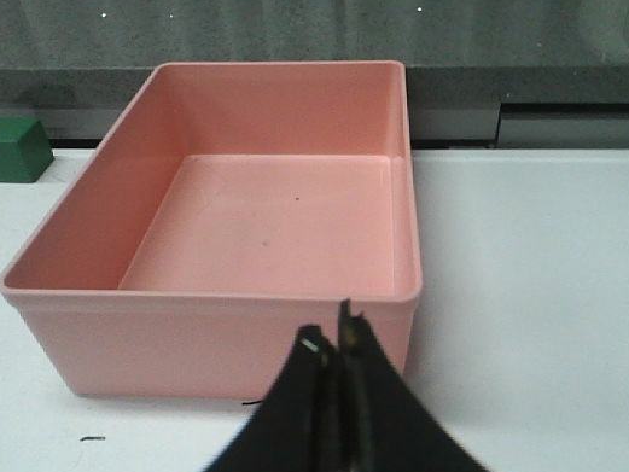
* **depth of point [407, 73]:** 572 millimetres
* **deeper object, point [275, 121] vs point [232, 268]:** point [275, 121]
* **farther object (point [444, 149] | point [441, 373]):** point [444, 149]
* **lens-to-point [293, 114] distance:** 593 millimetres
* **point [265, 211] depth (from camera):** 548 millimetres
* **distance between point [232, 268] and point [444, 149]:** 282 millimetres
